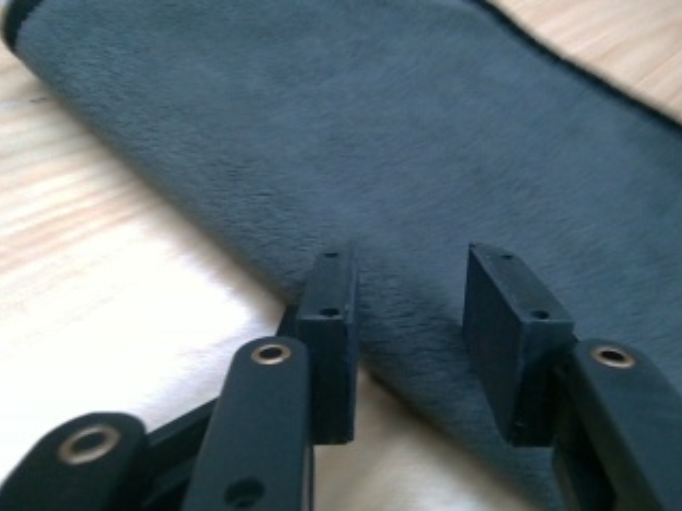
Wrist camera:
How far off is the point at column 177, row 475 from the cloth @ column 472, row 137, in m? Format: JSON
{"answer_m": 0.15}

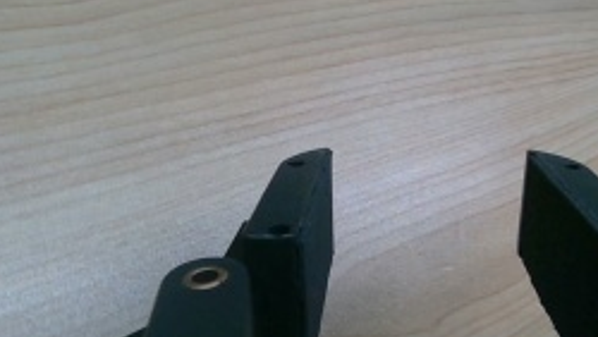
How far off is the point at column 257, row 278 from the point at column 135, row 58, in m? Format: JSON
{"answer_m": 0.10}

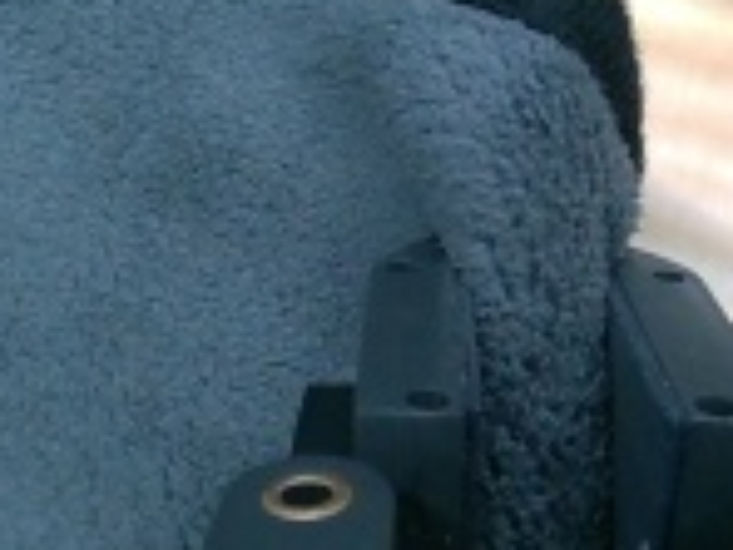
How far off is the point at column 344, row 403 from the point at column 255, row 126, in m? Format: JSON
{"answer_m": 0.05}

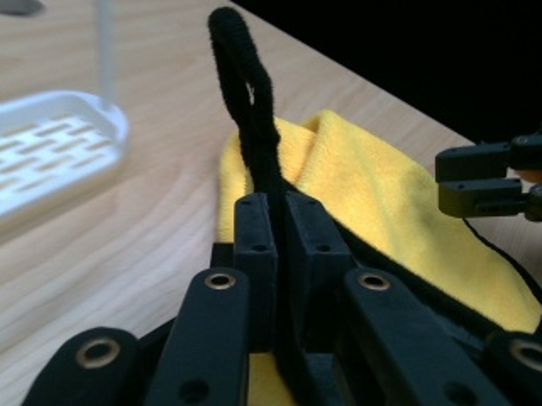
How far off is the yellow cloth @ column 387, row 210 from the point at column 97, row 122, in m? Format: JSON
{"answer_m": 0.20}

